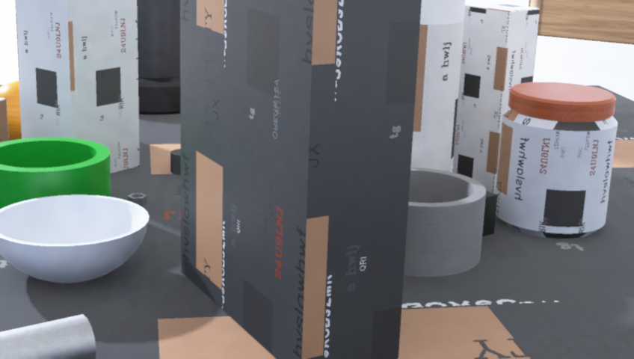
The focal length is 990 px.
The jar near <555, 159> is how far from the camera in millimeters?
approx. 702 millimeters
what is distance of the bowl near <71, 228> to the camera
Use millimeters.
approx. 664 millimeters
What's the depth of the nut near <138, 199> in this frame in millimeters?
approx. 758 millimeters
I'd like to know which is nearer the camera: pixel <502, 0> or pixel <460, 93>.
pixel <460, 93>
